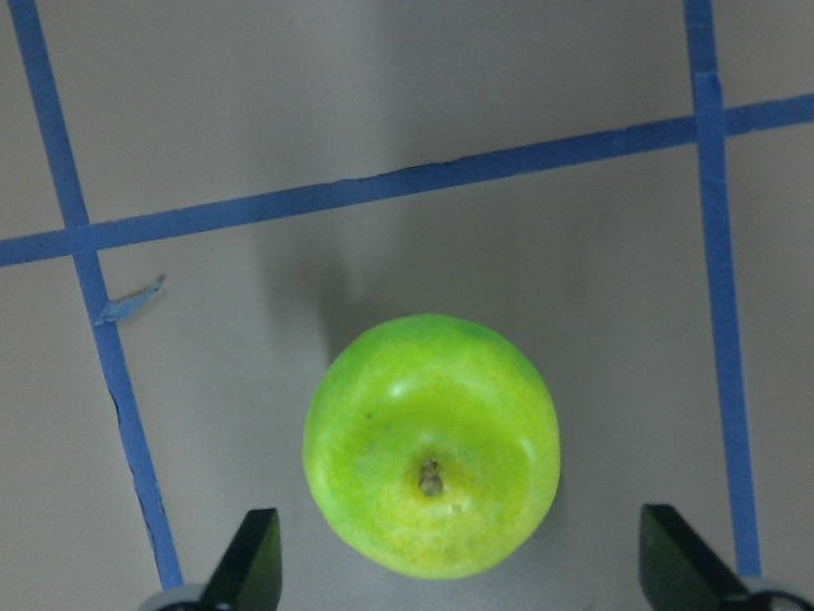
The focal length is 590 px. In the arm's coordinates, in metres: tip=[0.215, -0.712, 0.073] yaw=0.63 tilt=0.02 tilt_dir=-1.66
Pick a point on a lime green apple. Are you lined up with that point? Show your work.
Lime green apple: pixel (430, 439)
Going straight down, the gripper lands at: (454, 503)
Offset right in the picture: about -0.007 m
Offset up in the picture: about 0.020 m
Picture right, in the arm's axes = (cos(yaw), sin(yaw)) = (cos(0.63), sin(0.63)) = (0.808, 0.589)
Picture up, in the arm's axes = (-sin(yaw), cos(yaw)) = (-0.589, 0.808)
Move = offset right * picture right + offset up * picture up = -0.007 * (0.808, 0.589) + 0.020 * (-0.589, 0.808) = (-0.017, 0.012) m
Target = tip + move = (0.215, -0.712) + (-0.017, 0.012) = (0.198, -0.700) m
Distance to move = sqrt((-0.017)^2 + 0.012^2) = 0.021 m
Lined up (within 0.02 m)? 0.021 >= 0.02, so no
